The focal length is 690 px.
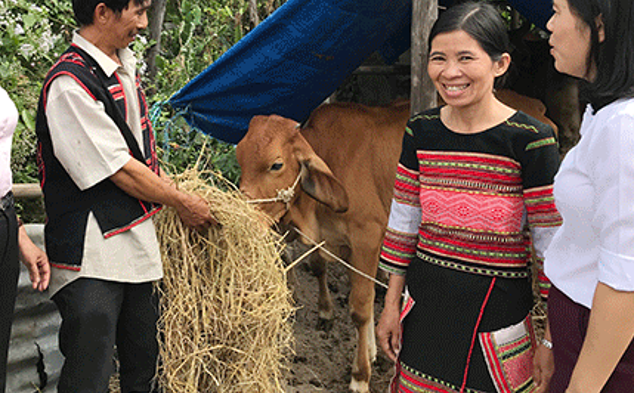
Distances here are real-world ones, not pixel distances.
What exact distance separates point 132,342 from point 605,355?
169cm

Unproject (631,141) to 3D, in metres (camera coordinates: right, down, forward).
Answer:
(0.59, -0.11, 1.34)

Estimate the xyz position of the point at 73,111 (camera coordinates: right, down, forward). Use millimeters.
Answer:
(-786, -273, 2167)

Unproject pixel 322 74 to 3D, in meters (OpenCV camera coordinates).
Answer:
(0.04, -0.80, 4.49)

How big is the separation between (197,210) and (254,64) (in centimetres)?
178

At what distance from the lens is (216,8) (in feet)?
23.9

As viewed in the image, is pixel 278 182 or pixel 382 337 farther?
pixel 278 182

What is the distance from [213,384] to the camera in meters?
2.85

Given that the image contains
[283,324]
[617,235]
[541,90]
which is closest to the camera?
[617,235]

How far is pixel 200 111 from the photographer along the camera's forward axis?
175 inches

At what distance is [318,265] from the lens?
489 cm

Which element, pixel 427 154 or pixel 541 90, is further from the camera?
pixel 541 90

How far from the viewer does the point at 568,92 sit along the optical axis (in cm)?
582

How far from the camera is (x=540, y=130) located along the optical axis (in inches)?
79.9

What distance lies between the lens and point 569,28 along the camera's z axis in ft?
4.90

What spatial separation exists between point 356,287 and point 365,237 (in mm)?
312

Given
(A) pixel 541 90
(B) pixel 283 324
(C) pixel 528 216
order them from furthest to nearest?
(A) pixel 541 90 > (B) pixel 283 324 > (C) pixel 528 216

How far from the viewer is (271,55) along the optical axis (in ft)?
13.3

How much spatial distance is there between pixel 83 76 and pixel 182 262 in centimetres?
86

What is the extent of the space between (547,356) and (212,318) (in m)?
1.33

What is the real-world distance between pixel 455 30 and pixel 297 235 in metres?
2.42

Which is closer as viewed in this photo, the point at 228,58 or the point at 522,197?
the point at 522,197

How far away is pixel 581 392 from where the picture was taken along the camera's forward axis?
1466mm
